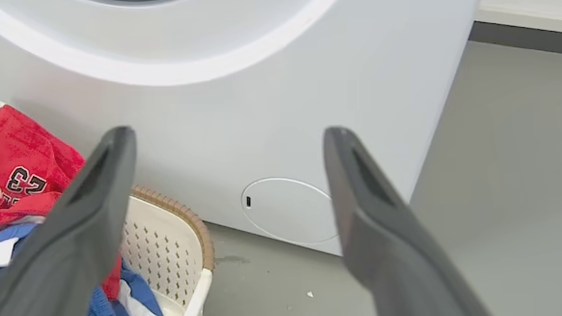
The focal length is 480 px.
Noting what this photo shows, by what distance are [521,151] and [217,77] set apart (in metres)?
0.54

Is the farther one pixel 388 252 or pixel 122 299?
pixel 122 299

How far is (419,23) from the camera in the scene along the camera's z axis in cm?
35.0

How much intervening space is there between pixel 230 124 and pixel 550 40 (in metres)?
0.76

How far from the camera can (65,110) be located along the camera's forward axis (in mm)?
510

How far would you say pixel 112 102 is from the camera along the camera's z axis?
1.580 ft

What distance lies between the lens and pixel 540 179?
728mm

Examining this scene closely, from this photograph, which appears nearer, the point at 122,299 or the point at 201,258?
the point at 201,258

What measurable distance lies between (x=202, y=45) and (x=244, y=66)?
0.158 feet

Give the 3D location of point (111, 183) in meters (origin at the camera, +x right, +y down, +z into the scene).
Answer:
(-0.033, 0.005, 0.090)

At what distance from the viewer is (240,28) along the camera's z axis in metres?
0.41

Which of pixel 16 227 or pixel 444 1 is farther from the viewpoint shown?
pixel 16 227

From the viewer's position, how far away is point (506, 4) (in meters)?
0.92

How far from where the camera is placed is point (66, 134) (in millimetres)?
539

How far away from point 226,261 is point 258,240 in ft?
0.17

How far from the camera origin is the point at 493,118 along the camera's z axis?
0.82 metres

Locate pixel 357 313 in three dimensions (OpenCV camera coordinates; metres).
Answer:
(0.083, 0.172, 0.565)

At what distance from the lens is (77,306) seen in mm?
76

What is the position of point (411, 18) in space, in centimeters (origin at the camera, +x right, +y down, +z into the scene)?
(9.3, -10.1, 34.9)

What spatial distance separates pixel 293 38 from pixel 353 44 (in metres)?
0.05

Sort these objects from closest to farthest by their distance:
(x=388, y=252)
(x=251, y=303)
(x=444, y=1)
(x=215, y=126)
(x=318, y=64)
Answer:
(x=388, y=252) < (x=444, y=1) < (x=318, y=64) < (x=215, y=126) < (x=251, y=303)

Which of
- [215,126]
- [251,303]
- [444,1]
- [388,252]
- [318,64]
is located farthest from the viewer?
[251,303]

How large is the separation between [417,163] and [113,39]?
12.17 inches
